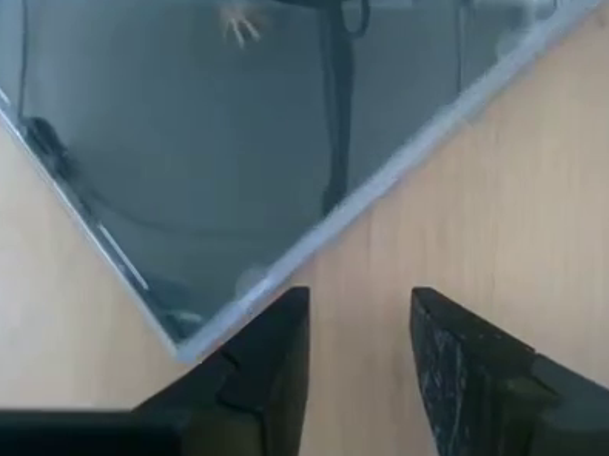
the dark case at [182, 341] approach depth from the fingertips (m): 0.011
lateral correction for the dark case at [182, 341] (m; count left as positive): 0.042
